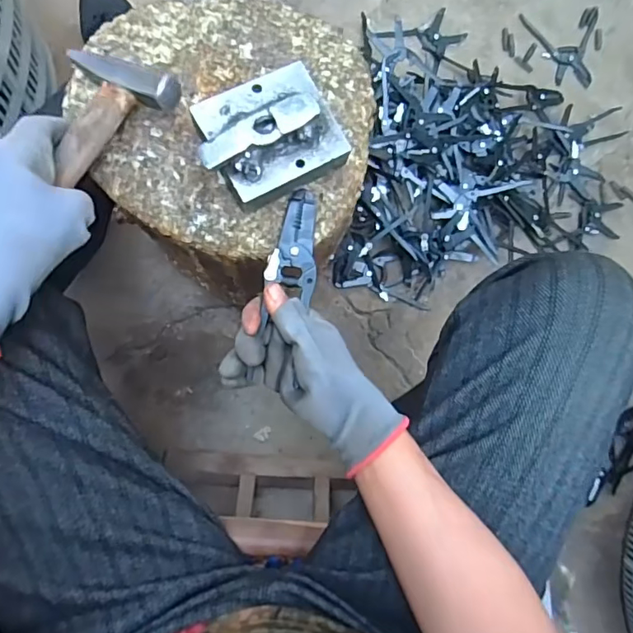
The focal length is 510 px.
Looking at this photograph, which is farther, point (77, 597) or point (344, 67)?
point (344, 67)

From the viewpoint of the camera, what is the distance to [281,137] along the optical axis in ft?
1.179

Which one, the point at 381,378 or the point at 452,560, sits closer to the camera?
the point at 452,560

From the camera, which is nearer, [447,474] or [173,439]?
[447,474]

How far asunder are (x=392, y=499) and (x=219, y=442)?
0.414m

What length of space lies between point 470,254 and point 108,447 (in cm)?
52.4

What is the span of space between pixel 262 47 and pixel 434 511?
38.0 centimetres

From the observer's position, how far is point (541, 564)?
356mm

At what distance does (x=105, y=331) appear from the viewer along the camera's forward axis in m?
0.689

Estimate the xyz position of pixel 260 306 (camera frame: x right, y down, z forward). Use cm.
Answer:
(-4.2, -0.8, 39.4)

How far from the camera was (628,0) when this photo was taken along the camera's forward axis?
0.793 m

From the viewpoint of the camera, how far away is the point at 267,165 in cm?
36.8

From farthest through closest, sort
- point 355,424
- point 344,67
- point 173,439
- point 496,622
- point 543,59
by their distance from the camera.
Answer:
point 543,59 > point 173,439 > point 344,67 > point 355,424 > point 496,622

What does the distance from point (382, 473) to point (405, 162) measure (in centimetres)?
47.7

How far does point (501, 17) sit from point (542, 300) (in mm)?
647

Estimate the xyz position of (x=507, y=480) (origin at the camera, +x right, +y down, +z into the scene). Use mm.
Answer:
(131, 112, 346)

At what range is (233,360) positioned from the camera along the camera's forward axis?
0.382 meters

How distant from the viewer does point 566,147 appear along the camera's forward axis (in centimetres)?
73.9

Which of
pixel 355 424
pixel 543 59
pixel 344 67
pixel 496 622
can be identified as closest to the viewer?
pixel 496 622

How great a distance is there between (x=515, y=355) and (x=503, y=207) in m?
0.444

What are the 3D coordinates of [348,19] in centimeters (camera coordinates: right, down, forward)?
(4.9, -45.7, 75.3)

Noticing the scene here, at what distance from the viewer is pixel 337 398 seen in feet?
1.198

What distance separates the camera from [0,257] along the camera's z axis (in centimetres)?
30.0
